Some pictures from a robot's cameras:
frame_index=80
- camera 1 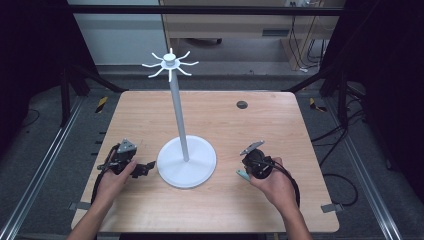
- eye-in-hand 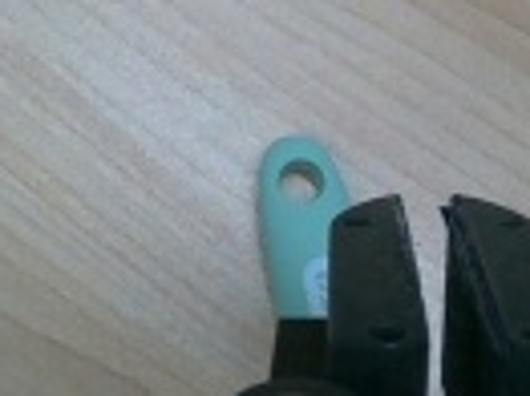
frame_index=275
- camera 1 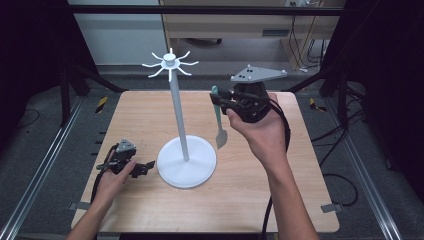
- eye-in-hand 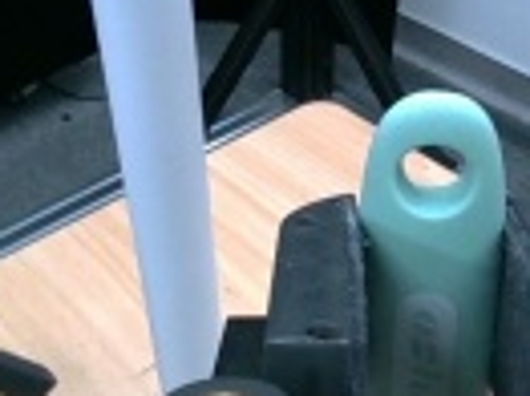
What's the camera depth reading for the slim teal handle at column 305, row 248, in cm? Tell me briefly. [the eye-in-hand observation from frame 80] Looks like 15 centimetres.
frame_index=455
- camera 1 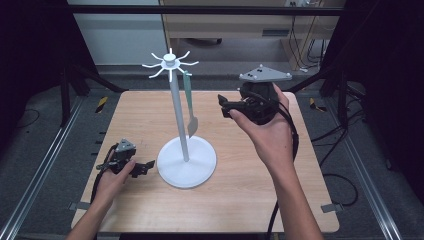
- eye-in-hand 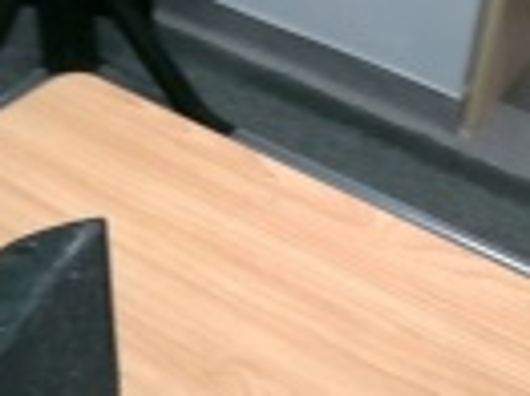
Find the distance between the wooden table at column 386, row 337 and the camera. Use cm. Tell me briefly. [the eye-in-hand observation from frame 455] 54 centimetres.
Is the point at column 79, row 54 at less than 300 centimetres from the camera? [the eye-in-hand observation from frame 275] Yes.
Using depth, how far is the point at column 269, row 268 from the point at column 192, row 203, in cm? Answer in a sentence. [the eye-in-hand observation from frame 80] It's about 2 centimetres.
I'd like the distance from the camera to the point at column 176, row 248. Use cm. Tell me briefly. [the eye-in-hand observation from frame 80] Maybe 16 centimetres.
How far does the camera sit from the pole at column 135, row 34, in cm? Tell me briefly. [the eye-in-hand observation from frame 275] Roughly 17 centimetres.
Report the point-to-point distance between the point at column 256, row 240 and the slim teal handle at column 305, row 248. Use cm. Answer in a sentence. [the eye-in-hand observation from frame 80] I get 1 centimetre.
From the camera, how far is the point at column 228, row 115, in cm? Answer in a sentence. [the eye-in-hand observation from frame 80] That's 16 centimetres.
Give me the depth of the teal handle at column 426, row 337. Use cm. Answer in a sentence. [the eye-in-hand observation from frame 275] The camera is 11 centimetres from the teal handle at column 426, row 337.
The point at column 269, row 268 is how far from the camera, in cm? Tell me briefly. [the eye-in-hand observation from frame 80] Depth: 15 centimetres.
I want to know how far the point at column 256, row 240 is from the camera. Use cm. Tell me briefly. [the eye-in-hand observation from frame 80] 16 centimetres from the camera.
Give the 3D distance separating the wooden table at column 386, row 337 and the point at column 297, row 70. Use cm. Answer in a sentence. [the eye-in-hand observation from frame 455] I get 132 centimetres.
